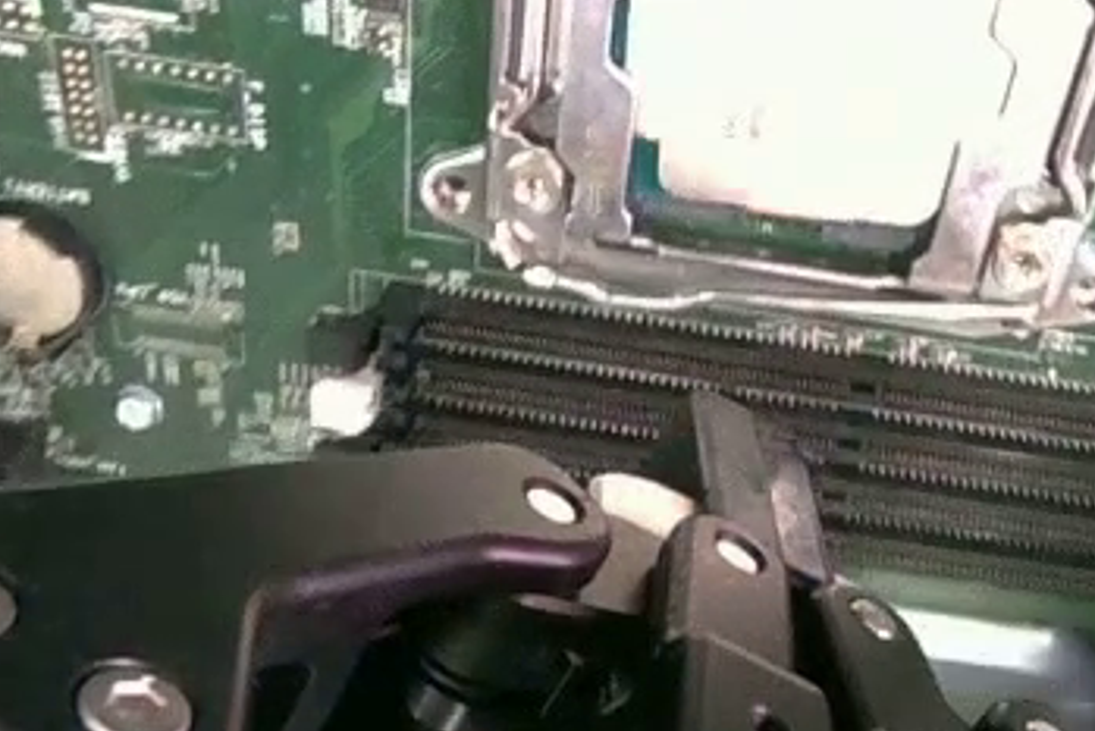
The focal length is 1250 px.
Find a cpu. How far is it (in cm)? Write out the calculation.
Position in the image: (820, 39)
Edges: (632, 16), (1005, 63)
Size in pixels = sqrt((1005 - 632)^2 + (63 - 16)^2) = 376 px
Real size ≈ 4.8 cm
Distance from the camera = focal length * real size / size in pixels = 1250 * 4.8 / 376 = 16.0 cm
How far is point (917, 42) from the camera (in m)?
0.157
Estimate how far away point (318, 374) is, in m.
0.188
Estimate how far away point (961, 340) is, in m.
0.189
